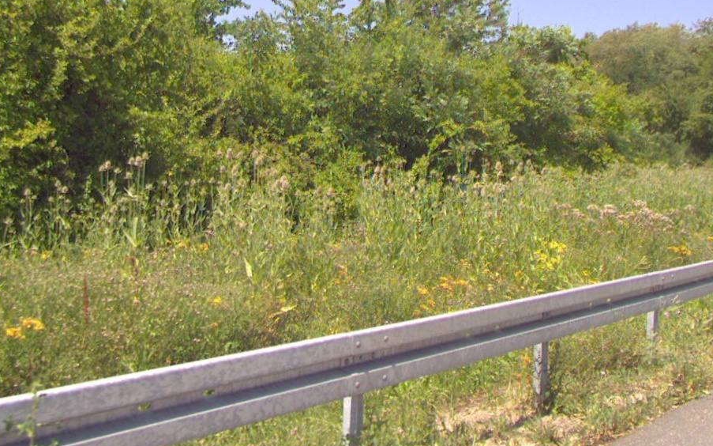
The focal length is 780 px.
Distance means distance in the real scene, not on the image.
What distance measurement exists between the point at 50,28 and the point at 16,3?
0.98 m

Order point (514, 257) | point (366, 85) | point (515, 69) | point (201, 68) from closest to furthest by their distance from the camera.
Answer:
point (514, 257) → point (201, 68) → point (366, 85) → point (515, 69)

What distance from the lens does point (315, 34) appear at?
60.7ft

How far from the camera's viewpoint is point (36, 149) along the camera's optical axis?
11.4m

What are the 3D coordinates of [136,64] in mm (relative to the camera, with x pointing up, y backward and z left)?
(2761, -13702, 3957)

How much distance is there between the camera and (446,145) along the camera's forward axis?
769 inches

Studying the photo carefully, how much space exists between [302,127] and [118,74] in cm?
436

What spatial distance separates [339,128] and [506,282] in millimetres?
9259

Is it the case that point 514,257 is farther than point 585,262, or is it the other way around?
point 585,262

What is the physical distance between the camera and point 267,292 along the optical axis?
8253mm

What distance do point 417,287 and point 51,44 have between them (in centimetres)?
785

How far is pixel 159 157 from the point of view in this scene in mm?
12719

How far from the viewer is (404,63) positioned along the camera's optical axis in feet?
62.4

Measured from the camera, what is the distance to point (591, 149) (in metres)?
28.9

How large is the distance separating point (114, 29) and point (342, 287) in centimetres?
849

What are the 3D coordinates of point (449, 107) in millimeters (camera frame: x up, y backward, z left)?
(2550, -18286, -2066)

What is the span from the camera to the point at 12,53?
11.1 meters

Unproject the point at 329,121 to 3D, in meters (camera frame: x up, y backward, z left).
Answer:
(2.24, -17.99, 0.61)

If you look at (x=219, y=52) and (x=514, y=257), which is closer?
(x=514, y=257)

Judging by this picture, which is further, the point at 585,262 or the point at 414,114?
the point at 414,114

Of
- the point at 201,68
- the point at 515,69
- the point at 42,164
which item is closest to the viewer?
the point at 42,164

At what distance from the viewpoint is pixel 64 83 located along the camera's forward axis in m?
12.7

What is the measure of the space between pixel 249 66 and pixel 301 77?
197cm
